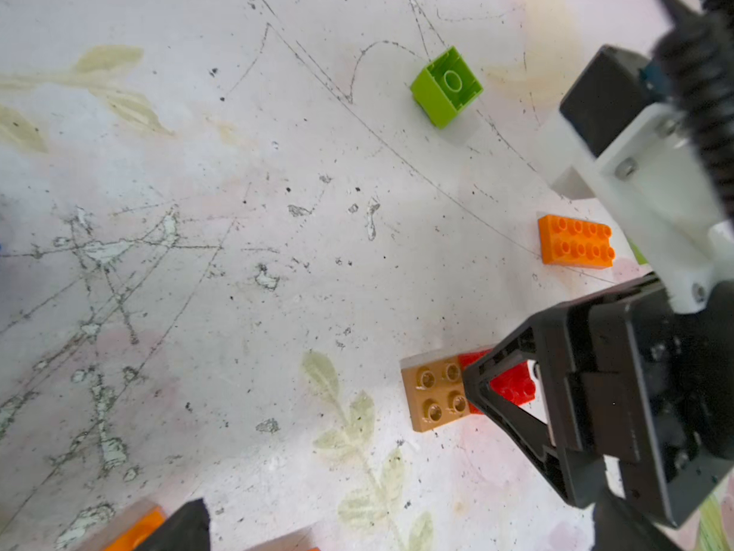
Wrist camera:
**In a coordinate system for this image where y increases upward, would the green square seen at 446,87 get a lower y value than the orange brick seen at 573,241?**
No.

**If the arm on the image's right takes whichever of the two is further right, which does it take, the green square or the orange brick seen at 573,241?**
The orange brick.

**To stop the green square from being pushed sideways into the orange brick seen at 573,241, which side of the green square should a stopper go on, right or left, as the camera sees it?**
Right.

**Plotting raw top-origin pixel (x, y) centers on a standard y-up chart, which point sits nearer the chart's top, the orange brick seen at 573,241 or the green square?**
The orange brick.

